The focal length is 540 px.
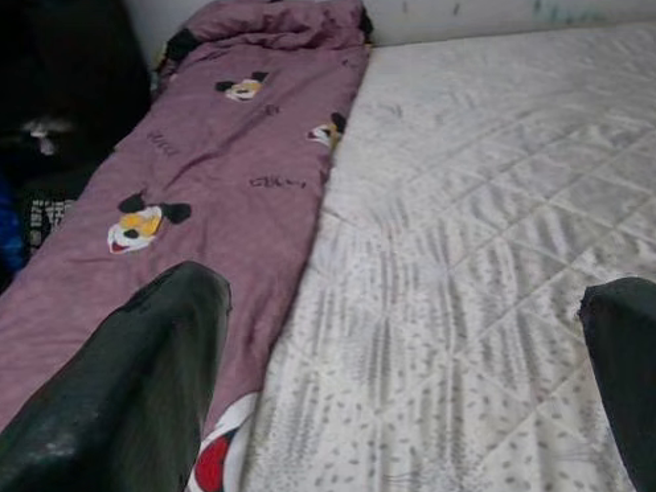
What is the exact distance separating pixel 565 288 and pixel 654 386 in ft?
1.812

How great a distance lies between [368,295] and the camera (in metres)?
0.633

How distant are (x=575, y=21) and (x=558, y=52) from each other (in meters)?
0.191

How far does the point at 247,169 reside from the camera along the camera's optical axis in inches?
34.80

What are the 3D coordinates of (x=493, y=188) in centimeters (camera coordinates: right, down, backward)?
(23.8, -8.2, -76.3)

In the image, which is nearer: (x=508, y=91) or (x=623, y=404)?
(x=623, y=404)

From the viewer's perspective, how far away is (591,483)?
41.0 cm

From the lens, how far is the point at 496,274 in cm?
62.1

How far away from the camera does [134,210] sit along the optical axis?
0.850 m

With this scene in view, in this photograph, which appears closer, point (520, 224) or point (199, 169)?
point (520, 224)

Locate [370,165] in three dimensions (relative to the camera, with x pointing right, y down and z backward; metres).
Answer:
(0.070, -0.128, -0.876)

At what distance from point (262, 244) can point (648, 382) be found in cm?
65.6

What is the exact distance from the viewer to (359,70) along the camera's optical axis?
1162 mm

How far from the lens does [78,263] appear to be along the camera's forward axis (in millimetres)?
767

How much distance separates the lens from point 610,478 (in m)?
0.411

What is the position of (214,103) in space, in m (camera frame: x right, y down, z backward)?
(-0.225, -0.284, -1.111)

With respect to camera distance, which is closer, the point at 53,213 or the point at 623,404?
the point at 623,404

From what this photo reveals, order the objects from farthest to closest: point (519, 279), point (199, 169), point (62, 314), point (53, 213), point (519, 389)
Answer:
point (53, 213), point (199, 169), point (62, 314), point (519, 279), point (519, 389)

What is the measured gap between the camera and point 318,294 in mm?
652

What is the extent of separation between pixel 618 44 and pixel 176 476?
4.324 ft

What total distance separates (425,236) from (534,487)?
0.356 metres

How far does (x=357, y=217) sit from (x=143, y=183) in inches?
14.88

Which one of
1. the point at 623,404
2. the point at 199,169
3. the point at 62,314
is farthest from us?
the point at 199,169
